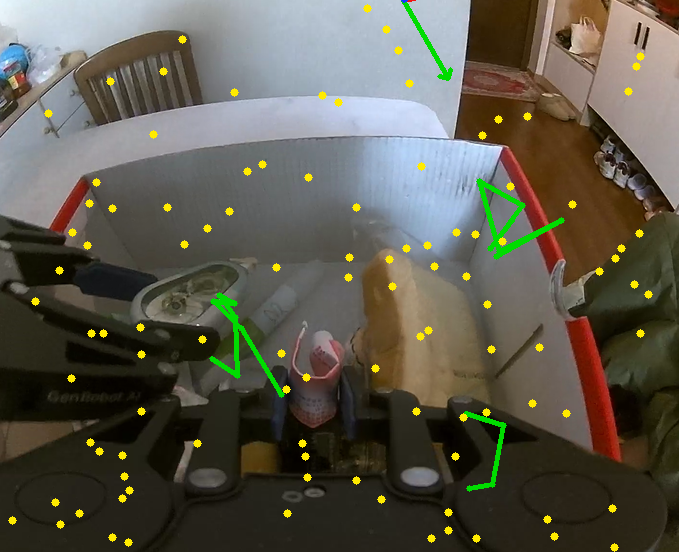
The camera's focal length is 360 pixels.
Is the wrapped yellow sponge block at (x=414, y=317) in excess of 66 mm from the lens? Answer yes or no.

Yes.

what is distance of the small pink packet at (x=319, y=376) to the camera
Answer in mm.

121

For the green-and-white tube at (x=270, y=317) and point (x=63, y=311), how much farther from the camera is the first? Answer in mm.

136

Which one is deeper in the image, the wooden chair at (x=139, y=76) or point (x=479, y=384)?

wooden chair at (x=139, y=76)

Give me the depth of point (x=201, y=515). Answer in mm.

44

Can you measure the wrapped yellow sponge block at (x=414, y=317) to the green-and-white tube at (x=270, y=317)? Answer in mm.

101

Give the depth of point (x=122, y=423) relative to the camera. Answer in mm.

70

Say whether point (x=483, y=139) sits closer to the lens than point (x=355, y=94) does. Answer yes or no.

No.

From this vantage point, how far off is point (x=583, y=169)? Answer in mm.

1518

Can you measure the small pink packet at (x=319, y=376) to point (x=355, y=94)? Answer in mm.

1142

